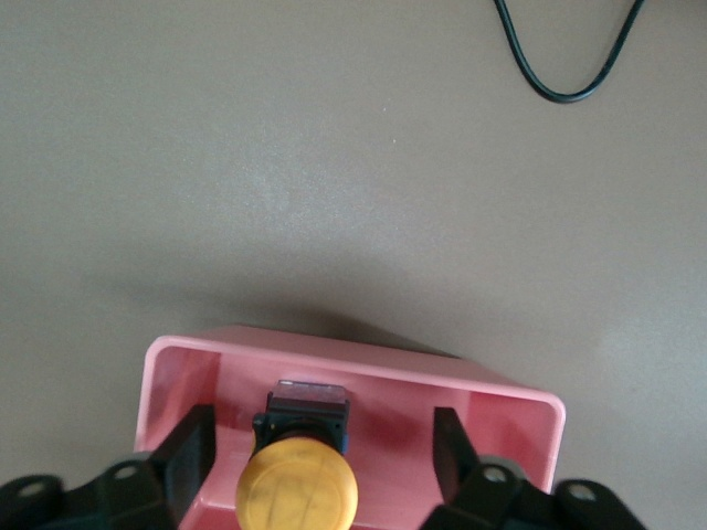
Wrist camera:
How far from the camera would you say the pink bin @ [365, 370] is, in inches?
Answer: 6.0 inches
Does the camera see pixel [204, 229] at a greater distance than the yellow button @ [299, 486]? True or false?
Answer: true
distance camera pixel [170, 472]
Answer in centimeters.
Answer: 11.5 centimeters
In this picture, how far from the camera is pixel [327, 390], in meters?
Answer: 0.202 meters
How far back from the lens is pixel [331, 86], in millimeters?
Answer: 208 millimeters
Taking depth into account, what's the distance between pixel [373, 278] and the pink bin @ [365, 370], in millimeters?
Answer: 69 millimeters
